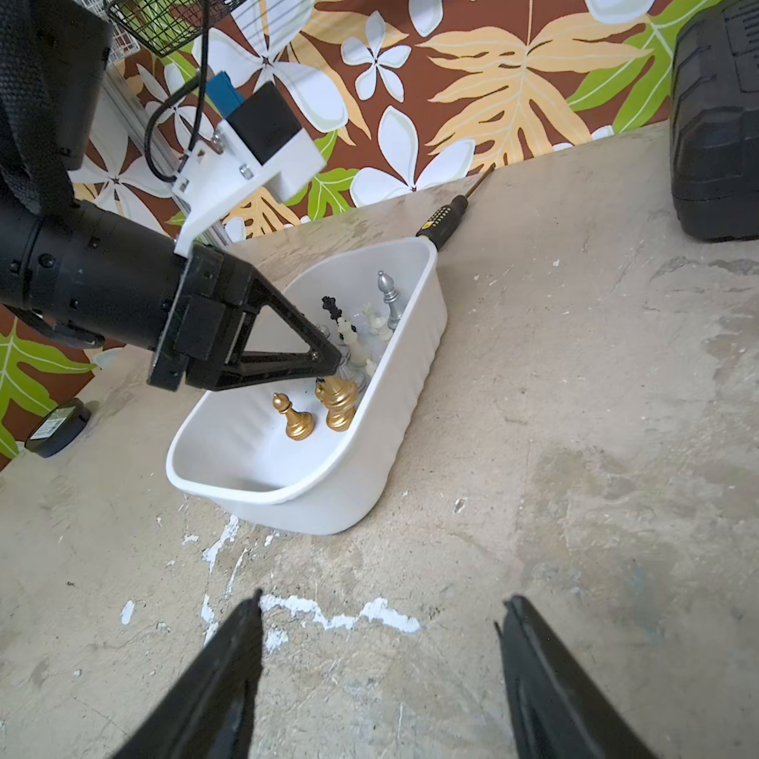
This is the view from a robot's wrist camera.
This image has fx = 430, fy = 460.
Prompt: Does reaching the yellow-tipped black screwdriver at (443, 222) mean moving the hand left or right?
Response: right

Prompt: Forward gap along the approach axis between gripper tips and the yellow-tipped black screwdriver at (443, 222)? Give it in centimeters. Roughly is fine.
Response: 43

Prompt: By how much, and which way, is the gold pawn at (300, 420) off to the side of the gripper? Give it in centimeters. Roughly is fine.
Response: 7 to the left

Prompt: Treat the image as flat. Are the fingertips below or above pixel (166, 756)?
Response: above

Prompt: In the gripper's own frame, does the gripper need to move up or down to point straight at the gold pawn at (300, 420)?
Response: down

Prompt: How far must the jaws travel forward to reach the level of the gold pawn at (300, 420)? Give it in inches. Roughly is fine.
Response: 9

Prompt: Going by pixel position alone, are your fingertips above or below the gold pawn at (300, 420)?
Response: below

